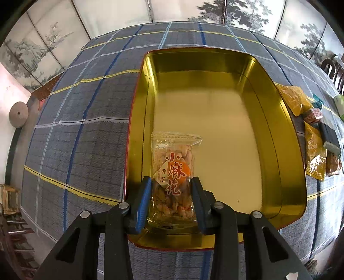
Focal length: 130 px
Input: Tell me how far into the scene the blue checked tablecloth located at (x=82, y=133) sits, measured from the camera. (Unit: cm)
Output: 17.5 cm
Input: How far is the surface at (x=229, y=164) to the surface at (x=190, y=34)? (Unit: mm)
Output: 350 mm
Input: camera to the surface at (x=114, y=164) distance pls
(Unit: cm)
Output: 15.3 cm
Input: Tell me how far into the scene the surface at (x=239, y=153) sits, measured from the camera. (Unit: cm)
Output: 14.6 cm
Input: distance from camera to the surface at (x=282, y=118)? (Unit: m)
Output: 0.114 m
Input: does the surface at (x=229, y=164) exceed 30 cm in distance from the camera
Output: no
